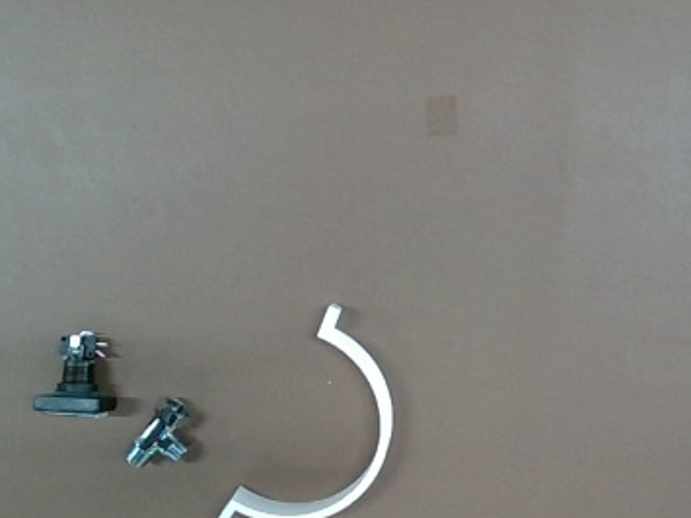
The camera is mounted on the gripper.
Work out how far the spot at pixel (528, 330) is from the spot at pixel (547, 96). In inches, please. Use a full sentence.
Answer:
The vector from the spot at pixel (528, 330) to the spot at pixel (547, 96) has a length of 7 in.
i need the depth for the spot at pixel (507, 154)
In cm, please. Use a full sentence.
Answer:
Relative to the camera, the spot at pixel (507, 154) sits at a depth of 57 cm.
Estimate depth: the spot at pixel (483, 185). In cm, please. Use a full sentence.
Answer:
The spot at pixel (483, 185) is at a depth of 57 cm.
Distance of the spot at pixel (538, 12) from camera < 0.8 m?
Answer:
yes
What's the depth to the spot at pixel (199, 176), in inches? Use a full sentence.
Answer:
The estimated depth of the spot at pixel (199, 176) from the camera is 24 in.
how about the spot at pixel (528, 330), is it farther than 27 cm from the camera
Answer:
yes
